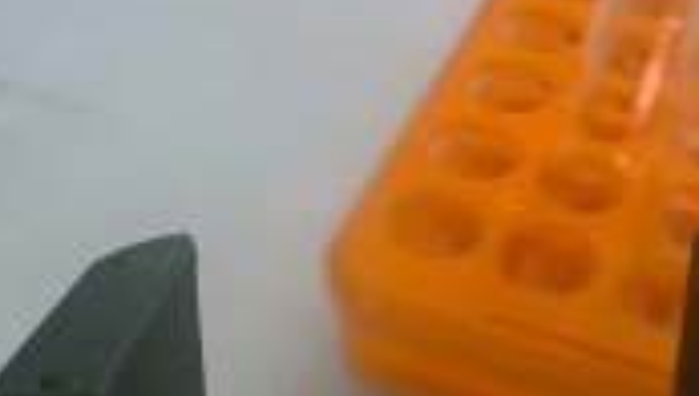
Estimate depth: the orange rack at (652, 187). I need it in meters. 0.172 meters or so.
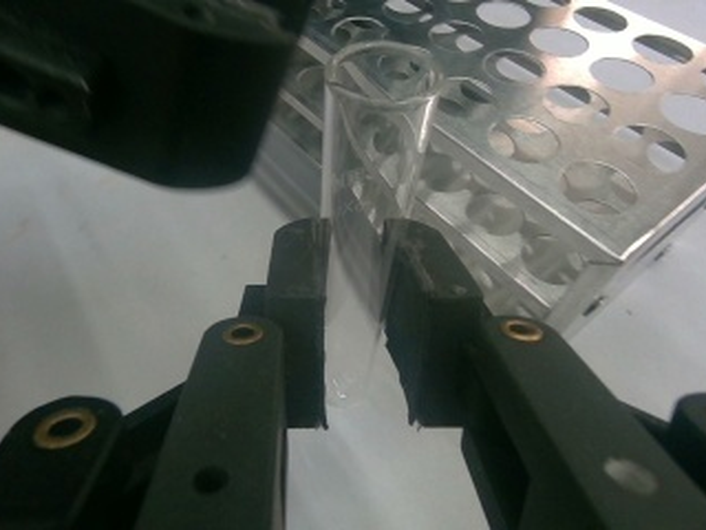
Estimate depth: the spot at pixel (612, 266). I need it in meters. 0.114 meters or so.
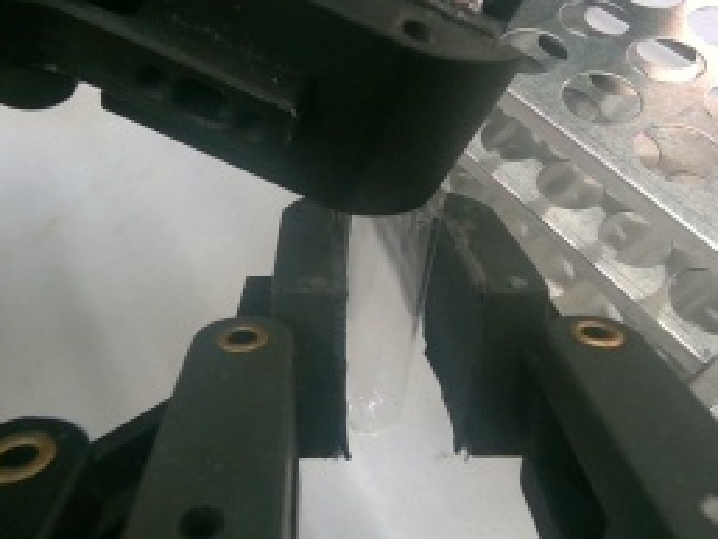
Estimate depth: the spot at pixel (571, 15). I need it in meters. 0.166 meters or so.
